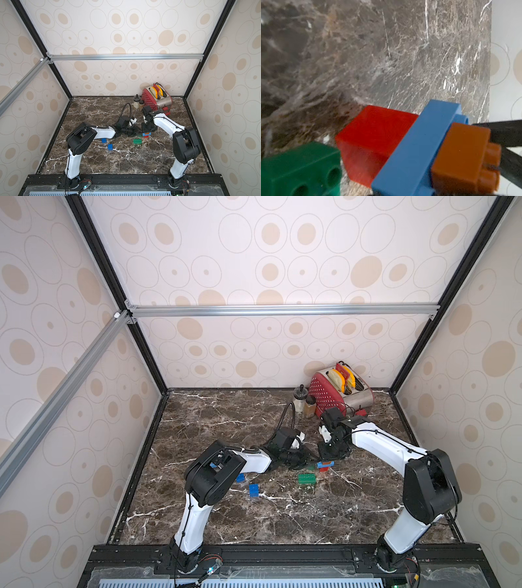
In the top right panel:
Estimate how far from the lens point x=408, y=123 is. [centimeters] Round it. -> about 13 cm
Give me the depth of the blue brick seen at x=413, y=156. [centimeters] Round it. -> about 11 cm
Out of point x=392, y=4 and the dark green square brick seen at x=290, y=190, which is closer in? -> the dark green square brick seen at x=290, y=190
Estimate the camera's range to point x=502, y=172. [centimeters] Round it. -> about 12 cm
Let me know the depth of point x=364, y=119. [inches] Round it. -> about 6 in
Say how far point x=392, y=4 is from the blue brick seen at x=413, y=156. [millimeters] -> about 103 mm
